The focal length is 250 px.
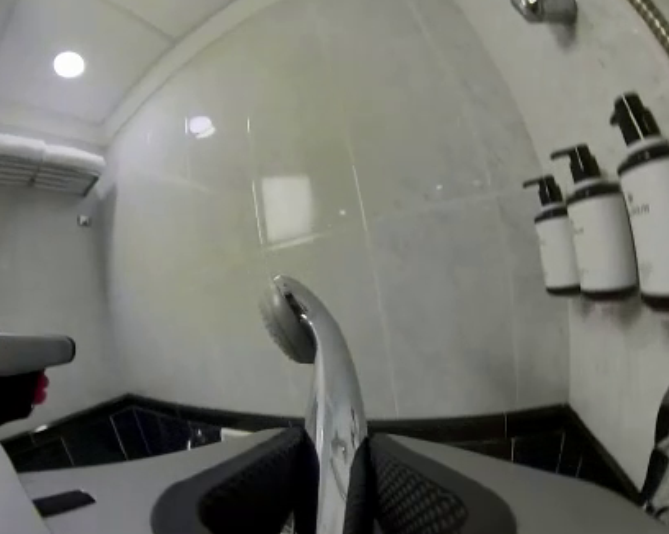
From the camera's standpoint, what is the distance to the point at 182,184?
2.192 ft

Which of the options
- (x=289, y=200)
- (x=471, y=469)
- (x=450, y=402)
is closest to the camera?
(x=471, y=469)

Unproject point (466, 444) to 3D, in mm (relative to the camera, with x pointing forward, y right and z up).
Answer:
(378, 264, -345)

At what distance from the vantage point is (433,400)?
0.408m

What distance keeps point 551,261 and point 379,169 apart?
1.076 feet

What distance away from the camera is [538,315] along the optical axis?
35.0 cm

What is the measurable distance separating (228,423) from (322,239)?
1.881 feet

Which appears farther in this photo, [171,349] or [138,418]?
[138,418]

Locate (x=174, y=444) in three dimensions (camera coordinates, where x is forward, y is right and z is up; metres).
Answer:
(0.708, -0.626, -0.663)

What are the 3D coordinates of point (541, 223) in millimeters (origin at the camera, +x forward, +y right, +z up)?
(276, 275, 66)

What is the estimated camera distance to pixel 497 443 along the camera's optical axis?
35.7cm

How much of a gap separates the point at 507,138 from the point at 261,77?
60.2cm

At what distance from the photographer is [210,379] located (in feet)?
2.014

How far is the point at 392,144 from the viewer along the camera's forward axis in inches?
17.89

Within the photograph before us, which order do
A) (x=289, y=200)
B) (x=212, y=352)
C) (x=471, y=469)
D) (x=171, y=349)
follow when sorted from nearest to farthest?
(x=471, y=469) → (x=289, y=200) → (x=212, y=352) → (x=171, y=349)

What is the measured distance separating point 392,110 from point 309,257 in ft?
1.123

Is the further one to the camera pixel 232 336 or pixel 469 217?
pixel 232 336

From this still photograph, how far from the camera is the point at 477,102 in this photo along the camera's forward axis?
39.8 centimetres

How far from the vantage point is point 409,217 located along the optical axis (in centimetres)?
43.9

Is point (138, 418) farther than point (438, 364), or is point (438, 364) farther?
point (138, 418)

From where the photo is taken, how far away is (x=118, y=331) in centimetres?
83.0

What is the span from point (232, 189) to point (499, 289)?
2.037 feet

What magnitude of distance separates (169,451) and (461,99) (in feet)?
4.712
